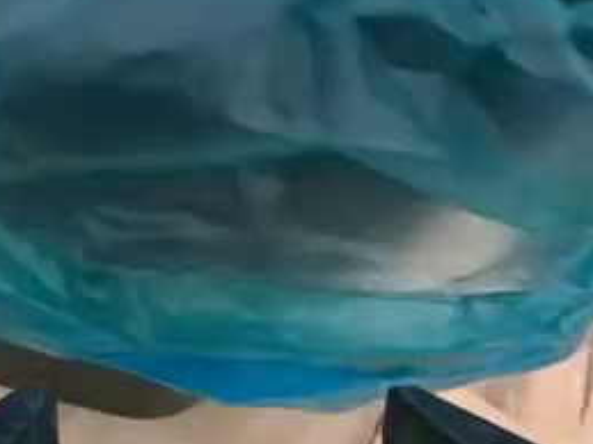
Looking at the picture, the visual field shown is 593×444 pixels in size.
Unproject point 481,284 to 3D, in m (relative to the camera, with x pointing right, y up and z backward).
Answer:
(0.034, -0.012, -0.147)

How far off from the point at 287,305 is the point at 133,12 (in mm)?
57

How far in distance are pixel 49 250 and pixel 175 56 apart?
42mm

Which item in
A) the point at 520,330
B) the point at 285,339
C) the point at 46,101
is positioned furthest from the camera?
the point at 520,330

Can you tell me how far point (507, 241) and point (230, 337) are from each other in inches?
2.07

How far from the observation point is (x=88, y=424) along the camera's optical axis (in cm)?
29.1

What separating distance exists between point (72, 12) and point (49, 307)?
2.09 inches

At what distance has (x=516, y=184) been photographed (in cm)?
13.4

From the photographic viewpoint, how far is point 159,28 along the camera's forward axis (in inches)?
4.34

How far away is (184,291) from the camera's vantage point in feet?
0.433

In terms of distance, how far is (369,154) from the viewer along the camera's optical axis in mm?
124

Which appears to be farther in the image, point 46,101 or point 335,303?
point 335,303

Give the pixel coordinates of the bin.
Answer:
(42, 371)

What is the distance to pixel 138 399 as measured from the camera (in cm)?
28.8

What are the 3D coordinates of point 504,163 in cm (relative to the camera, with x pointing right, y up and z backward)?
(3.3, 0.9, -13.1)

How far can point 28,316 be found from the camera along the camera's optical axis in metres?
0.133

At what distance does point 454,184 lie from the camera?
0.130 meters

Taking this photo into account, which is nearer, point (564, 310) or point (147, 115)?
point (147, 115)
